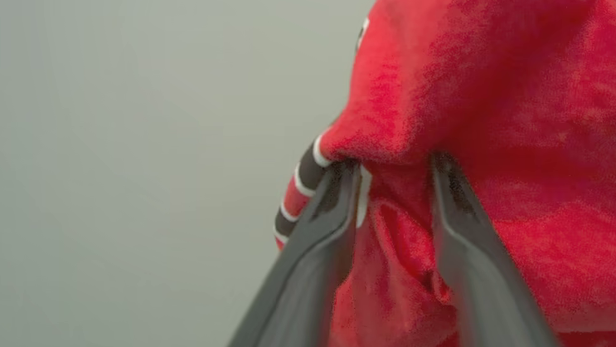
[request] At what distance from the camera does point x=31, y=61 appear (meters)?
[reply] 0.42m
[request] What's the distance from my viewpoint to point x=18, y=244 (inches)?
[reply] 18in
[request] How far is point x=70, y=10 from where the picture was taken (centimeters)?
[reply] 42cm
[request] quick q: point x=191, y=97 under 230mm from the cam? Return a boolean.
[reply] false
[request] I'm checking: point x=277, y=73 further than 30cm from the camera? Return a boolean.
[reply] true
